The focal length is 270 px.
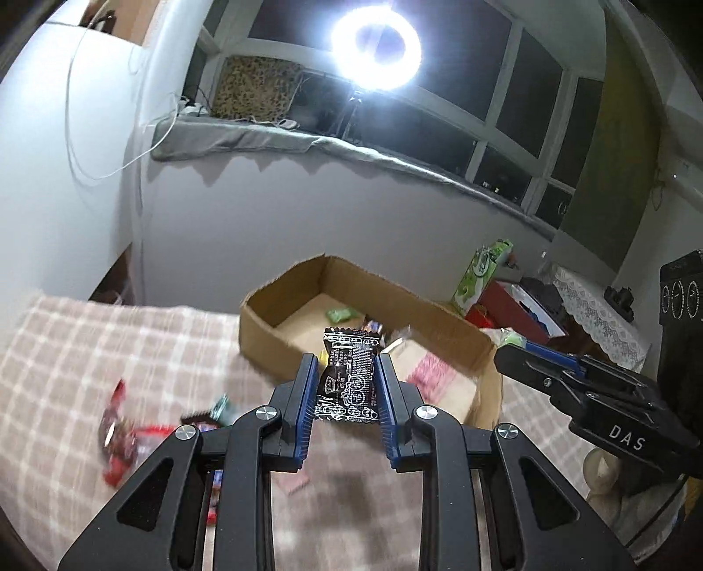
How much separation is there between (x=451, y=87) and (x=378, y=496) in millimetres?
1784

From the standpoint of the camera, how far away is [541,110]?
1.277 m

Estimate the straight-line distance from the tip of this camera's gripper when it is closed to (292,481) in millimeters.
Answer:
126

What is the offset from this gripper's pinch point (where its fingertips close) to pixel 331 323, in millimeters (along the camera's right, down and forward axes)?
(-19, 4, 203)

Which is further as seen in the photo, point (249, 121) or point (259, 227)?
point (249, 121)

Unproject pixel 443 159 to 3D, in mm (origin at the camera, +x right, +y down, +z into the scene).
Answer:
(593, -813, 1433)

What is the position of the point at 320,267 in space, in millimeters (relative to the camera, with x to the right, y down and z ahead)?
(-34, -33, 359)

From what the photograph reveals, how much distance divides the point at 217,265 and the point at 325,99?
3.061ft

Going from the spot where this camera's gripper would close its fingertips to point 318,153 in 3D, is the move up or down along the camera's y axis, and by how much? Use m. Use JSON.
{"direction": "up", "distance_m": 0.369}

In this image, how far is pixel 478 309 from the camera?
0.858 metres

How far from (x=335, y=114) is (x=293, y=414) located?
4.281ft

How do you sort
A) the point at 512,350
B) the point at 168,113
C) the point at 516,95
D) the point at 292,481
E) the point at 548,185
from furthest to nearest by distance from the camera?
the point at 548,185, the point at 516,95, the point at 168,113, the point at 292,481, the point at 512,350

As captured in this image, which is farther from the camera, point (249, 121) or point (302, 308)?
point (249, 121)

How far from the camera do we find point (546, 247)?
0.989 metres

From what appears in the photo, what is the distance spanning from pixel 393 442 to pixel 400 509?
0.165 metres

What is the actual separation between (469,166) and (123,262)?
1853 mm

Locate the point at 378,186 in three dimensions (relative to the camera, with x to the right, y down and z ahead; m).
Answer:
(0.085, -0.281, 0.676)

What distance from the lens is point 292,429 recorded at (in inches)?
2.96

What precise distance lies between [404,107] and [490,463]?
5.161ft

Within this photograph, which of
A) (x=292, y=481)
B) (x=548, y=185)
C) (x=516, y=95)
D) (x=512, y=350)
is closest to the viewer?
(x=512, y=350)

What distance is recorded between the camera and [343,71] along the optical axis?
39.60 inches

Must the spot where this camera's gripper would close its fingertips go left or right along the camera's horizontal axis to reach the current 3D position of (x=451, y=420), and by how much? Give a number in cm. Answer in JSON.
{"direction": "right", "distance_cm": 3.3}

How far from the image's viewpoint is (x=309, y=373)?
0.109 meters

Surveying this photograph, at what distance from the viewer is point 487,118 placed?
50.96 inches

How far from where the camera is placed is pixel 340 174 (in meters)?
0.634

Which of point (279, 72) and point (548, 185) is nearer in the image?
point (279, 72)

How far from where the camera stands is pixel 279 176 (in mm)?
599
